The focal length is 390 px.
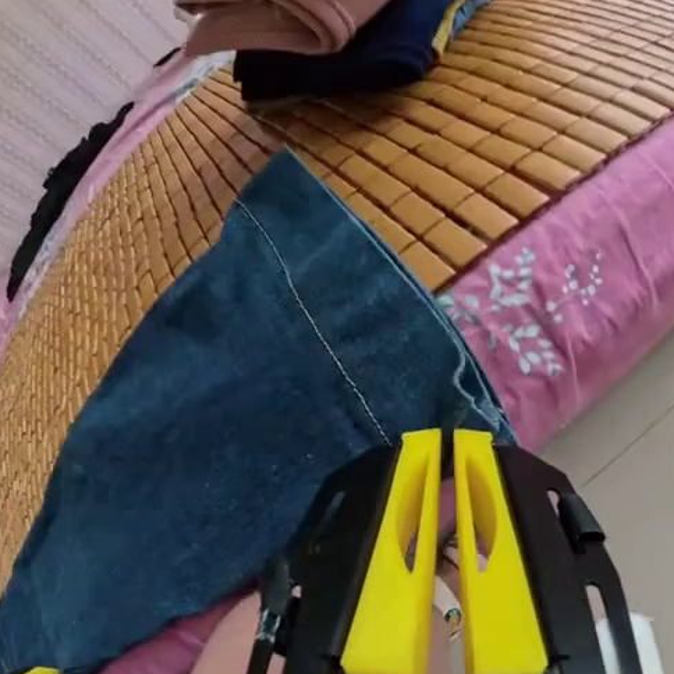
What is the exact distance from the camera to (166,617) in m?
0.231

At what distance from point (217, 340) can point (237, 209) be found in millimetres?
101

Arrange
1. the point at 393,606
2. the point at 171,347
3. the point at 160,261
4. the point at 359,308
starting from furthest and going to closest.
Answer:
the point at 160,261, the point at 171,347, the point at 359,308, the point at 393,606

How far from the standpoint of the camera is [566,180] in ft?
0.613

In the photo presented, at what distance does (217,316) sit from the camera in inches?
10.50

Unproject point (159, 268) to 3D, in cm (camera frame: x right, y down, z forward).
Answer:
(-17.8, -7.3, 38.5)

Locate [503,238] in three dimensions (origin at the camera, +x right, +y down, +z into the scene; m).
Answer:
(0.084, -0.055, 0.194)

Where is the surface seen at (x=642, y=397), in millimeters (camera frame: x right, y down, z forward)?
(490, 76, 498)

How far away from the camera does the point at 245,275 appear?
26.5cm

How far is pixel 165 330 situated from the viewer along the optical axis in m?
0.291

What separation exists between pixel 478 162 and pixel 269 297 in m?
0.151

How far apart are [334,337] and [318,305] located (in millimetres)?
24

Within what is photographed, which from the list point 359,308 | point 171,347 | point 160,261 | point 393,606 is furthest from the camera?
point 160,261

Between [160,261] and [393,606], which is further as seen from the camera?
[160,261]

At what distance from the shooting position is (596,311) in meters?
0.179

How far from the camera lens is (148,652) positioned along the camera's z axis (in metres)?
0.244

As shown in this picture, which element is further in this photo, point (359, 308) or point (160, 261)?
point (160, 261)

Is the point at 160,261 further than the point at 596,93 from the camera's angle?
Yes

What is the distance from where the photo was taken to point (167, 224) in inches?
16.82

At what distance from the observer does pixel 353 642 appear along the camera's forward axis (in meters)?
0.053

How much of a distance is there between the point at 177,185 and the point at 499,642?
1.764ft

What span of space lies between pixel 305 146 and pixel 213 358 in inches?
7.86

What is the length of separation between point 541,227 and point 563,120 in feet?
0.303
